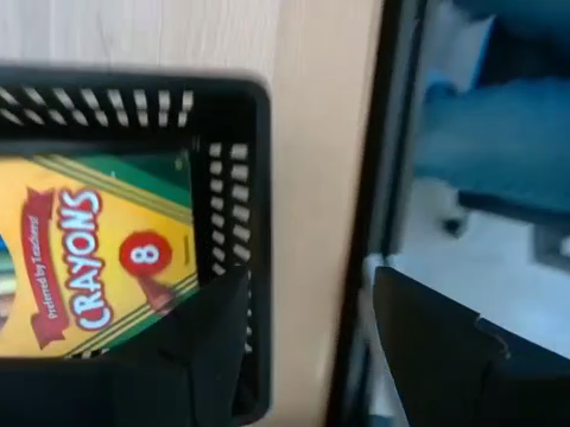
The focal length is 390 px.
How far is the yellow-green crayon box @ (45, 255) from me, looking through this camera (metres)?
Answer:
0.130 metres
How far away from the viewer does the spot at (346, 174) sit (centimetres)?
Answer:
19.4 centimetres
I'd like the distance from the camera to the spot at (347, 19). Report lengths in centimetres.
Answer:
18.0 centimetres
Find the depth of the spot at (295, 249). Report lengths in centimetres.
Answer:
19.0 centimetres
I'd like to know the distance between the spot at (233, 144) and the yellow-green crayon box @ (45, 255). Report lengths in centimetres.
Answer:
7.6 centimetres
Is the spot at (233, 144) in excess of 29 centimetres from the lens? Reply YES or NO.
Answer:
NO
